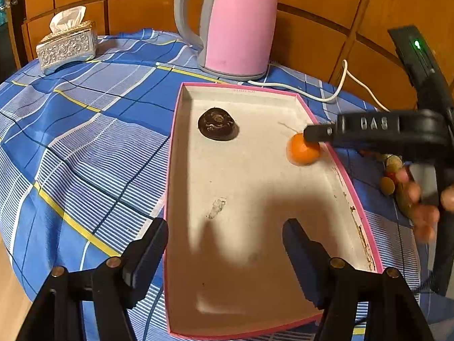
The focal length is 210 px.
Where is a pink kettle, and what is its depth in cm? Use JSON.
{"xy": [236, 15], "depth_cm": 26.9}
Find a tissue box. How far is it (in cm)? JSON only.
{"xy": [67, 46], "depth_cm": 33.6}
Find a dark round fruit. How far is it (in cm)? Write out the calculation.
Position in the image: (217, 124)
Endpoints: (205, 136), (230, 116)
Size in the image = sqrt((230 - 205)^2 + (136 - 116)^2) = 32 px
Actual size: about 3.9 cm
Distance from the camera = focal length * actual size / size in the image = 210 * 3.9 / 32 = 25.6 cm
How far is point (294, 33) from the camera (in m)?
0.418
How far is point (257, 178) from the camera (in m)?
0.219
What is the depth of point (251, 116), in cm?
29.2
